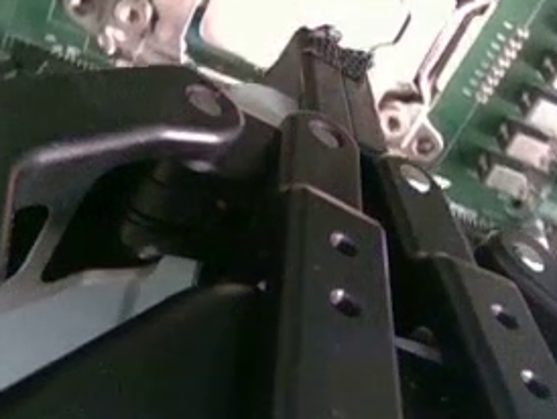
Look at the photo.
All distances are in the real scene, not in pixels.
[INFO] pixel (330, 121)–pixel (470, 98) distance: 9.0 cm
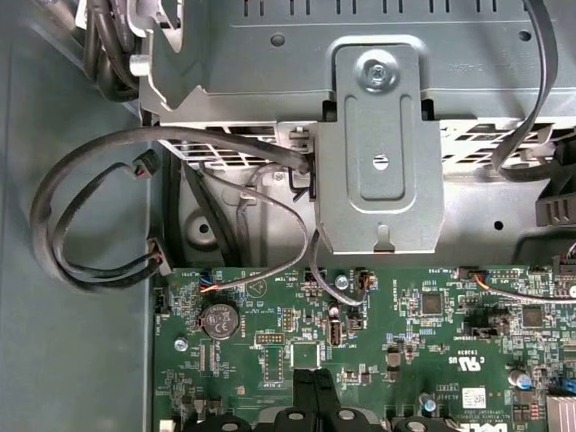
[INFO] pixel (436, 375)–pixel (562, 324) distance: 7.9 cm
